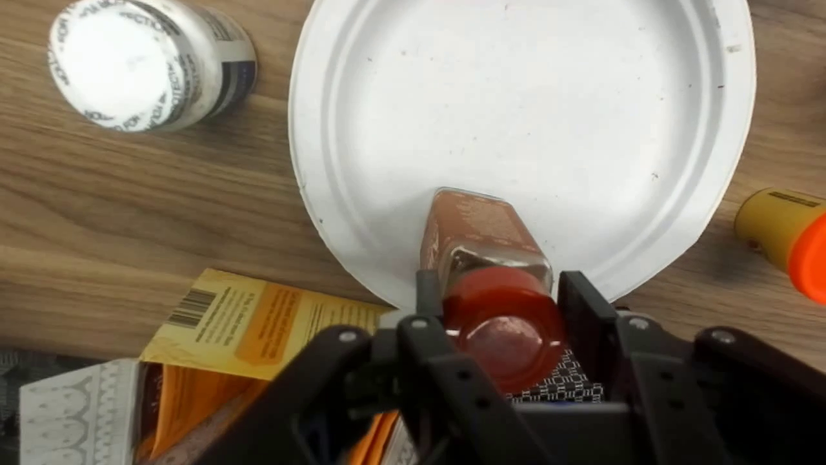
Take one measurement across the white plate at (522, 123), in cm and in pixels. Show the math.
Physical size ≈ 22.1 cm
Opposite edges: (291, 155), (741, 155)
Size in pixels = 741 − 291 = 450 px
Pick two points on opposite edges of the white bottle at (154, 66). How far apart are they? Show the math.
Physical size ≈ 8.4 cm
Opposite edges: (48, 66), (257, 66)
Size in pixels = 257 − 48 = 209 px
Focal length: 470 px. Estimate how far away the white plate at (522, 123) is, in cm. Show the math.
Distance = focal length × physical size / size in pixels = 470 × 22.1 / 450 = 23.1 cm
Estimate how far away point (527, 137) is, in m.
0.24
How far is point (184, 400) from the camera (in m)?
0.22
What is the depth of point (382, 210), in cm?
25.1
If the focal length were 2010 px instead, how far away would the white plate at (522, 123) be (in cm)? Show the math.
Distance = focal length × physical size / size in pixels = 2010 × 22.1 / 450 = 98.7 cm
